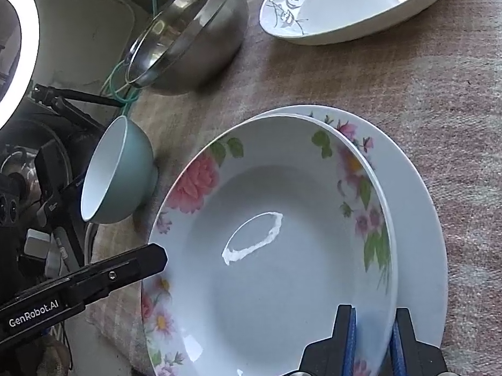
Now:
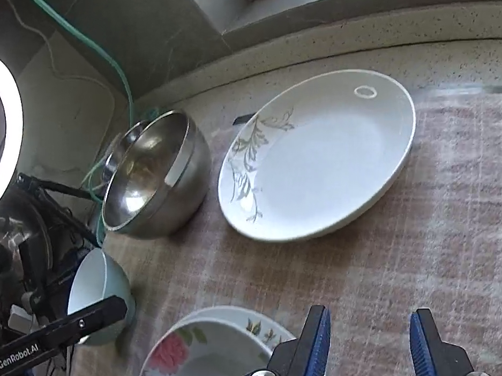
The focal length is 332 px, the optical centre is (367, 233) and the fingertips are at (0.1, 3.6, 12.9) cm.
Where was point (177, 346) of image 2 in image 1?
[205, 171]
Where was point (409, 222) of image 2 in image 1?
[476, 19]
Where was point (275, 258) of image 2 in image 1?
[326, 69]
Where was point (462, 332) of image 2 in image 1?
out of view
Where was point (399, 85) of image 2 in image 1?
out of view
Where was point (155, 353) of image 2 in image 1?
[176, 187]
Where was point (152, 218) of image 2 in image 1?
[182, 60]
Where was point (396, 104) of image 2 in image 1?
out of view
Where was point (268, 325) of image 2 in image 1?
[322, 112]
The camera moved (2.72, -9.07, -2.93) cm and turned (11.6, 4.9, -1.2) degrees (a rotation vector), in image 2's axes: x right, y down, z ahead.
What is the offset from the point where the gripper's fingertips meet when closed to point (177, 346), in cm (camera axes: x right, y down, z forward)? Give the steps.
In image 1: (205, 171)
Lens distortion: too large to triangulate
Depth ≈ 21.0 cm
Right of the camera ≈ -14.3 cm
Down from the camera ≈ 8.6 cm
From the fingertips = (right, down, depth) - fingertips = (-14.3, 8.6, 21.0) - (0.1, 3.6, 12.9) = (-14.4, 5.0, 8.1) cm
Would closing now pinch that exact spot? no
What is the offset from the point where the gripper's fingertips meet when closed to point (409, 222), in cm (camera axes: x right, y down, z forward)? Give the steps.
In image 1: (476, 19)
Lens distortion: too large to triangulate
Depth ≈ 23.0 cm
Right of the camera = (x - centre x) · depth / focal length = (409 - 367) · 23.0 / 332 = 2.9 cm
Down from the camera = (y - centre y) · depth / focal length = (222 - 233) · 23.0 / 332 = -0.8 cm
From the fingertips = (right, down, depth) - fingertips = (2.9, -0.8, 23.0) - (0.1, 3.6, 12.9) = (2.8, -4.4, 10.1) cm
Would closing now pinch that exact spot? no
